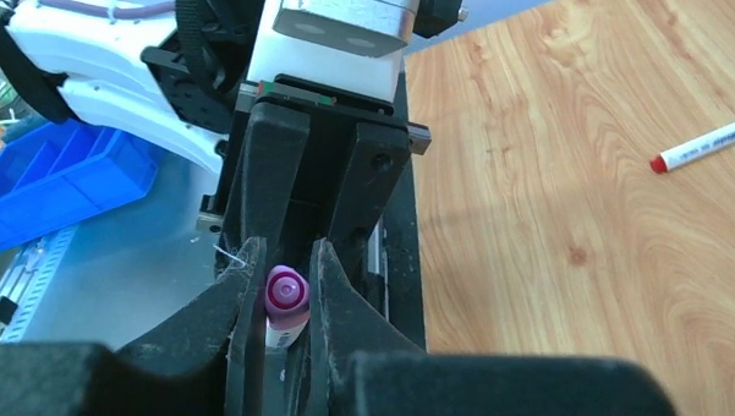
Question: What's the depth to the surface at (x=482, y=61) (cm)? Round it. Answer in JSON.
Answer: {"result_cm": 56}

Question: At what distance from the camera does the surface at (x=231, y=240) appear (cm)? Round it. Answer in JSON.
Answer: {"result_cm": 22}

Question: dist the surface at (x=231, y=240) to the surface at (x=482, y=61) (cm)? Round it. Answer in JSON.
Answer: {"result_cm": 42}

